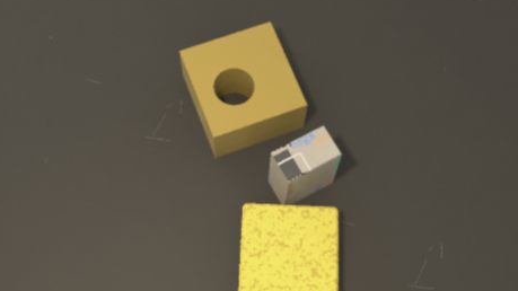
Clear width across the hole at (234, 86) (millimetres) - 32 mm
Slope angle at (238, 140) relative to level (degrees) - 90 degrees
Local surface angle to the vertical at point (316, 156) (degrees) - 90 degrees
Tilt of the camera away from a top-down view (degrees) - 22 degrees
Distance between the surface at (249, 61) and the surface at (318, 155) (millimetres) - 103 mm
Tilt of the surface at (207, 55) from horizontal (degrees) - 0 degrees
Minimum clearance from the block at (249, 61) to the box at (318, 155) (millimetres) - 28 mm
